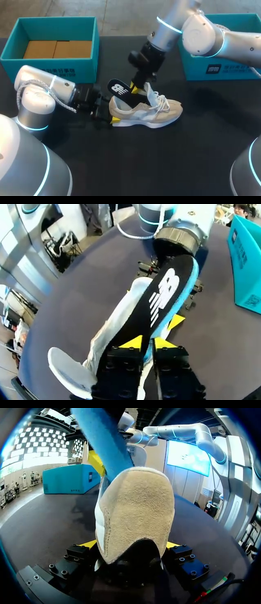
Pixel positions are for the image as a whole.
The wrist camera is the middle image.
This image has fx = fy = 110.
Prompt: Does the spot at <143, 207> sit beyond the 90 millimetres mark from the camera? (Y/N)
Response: Y

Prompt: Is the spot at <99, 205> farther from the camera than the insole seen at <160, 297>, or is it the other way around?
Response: The spot at <99, 205>

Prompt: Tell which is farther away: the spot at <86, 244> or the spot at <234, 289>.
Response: The spot at <86, 244>

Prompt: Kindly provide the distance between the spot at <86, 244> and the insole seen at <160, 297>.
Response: 2853 millimetres

